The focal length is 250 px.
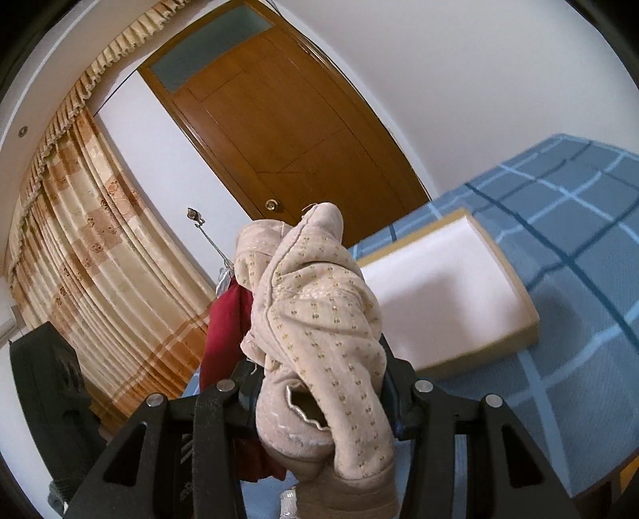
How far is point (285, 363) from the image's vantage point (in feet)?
0.24

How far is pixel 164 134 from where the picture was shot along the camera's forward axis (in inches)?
40.40

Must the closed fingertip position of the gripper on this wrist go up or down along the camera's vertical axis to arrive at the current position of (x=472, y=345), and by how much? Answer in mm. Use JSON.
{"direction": "down", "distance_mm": 27}

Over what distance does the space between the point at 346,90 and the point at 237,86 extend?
59.8 centimetres

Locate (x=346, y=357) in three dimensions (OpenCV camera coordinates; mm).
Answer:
(7, 25, 71)

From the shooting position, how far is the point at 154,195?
3.721 feet

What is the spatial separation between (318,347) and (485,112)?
89.9 cm

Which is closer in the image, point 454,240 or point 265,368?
point 265,368

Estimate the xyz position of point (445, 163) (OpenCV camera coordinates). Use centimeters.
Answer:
(60.3, -54.3, 101.0)

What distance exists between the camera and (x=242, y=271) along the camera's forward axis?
11.4 cm

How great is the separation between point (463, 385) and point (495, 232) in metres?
0.22

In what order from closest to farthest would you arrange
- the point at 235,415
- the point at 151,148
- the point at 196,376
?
the point at 235,415 < the point at 196,376 < the point at 151,148

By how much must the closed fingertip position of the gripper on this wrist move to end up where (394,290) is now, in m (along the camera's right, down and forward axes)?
(0.098, -0.015, 0.203)

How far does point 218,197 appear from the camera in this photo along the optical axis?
119.4 centimetres

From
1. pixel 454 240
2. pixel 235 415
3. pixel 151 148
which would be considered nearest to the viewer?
pixel 235 415

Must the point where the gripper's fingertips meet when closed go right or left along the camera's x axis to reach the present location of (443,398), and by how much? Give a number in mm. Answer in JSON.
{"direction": "right", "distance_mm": 38}

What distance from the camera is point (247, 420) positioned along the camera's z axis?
0.210 feet

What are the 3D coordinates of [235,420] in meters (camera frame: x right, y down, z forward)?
(-0.027, 0.044, 0.063)

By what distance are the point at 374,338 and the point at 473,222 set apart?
29.4cm

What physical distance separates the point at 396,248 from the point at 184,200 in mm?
1226

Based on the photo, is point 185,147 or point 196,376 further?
point 185,147

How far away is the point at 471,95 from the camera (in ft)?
1.75

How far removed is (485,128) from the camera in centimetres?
59.6

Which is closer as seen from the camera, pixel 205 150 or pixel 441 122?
pixel 441 122

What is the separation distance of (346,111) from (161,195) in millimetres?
1127

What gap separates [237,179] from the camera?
1.18m

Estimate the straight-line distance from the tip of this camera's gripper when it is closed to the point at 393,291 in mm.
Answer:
227
